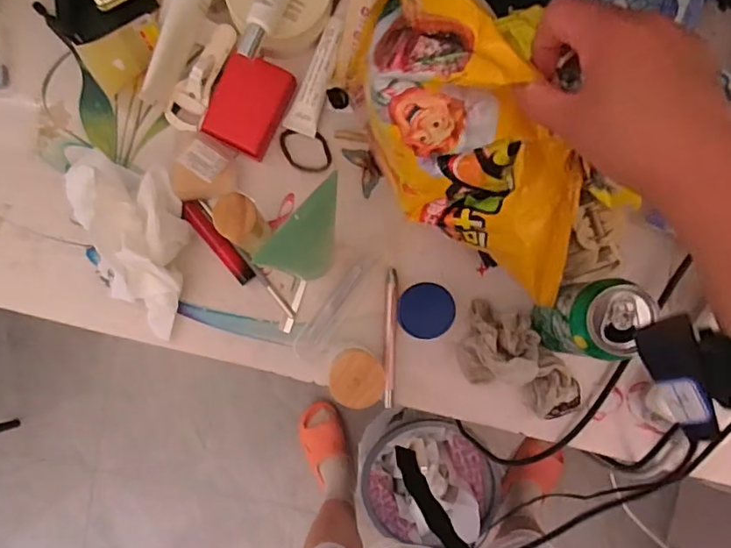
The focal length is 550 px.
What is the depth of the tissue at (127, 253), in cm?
51.6
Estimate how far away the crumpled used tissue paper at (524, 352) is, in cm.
50.8
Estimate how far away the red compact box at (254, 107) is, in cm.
51.9
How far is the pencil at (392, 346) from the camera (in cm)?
53.3
